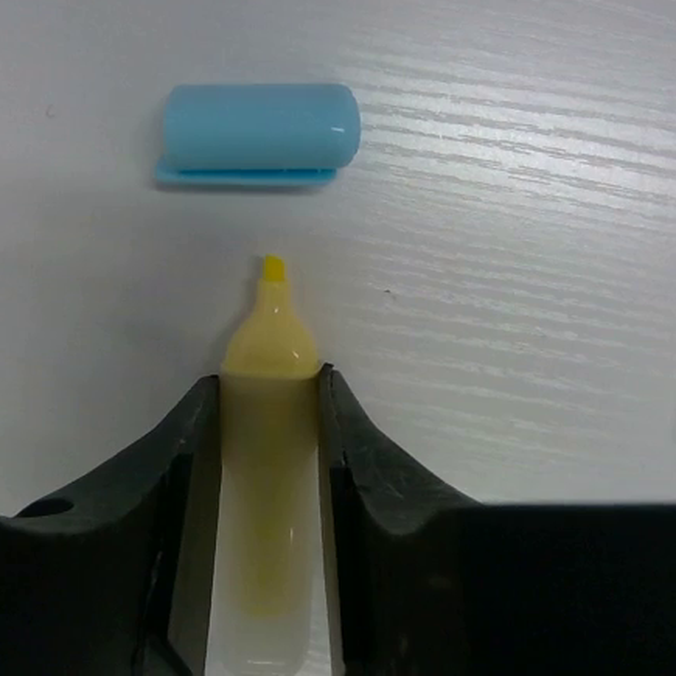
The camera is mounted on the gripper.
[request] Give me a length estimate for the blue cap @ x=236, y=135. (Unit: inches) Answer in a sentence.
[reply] Lengthwise, the blue cap @ x=236, y=135 comes in at around 1.6 inches.
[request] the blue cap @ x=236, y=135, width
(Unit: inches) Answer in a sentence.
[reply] The real width of the blue cap @ x=236, y=135 is roughly 0.8 inches.
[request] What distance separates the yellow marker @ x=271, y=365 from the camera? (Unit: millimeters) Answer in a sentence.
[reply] In this image, the depth of the yellow marker @ x=271, y=365 is roughly 142 millimeters.
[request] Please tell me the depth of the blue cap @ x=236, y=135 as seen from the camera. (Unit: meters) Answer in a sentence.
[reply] Looking through the camera, the blue cap @ x=236, y=135 is about 0.125 meters away.
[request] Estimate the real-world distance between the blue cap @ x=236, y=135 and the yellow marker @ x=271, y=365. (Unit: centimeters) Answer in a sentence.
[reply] The distance of the blue cap @ x=236, y=135 from the yellow marker @ x=271, y=365 is about 5.1 centimeters.
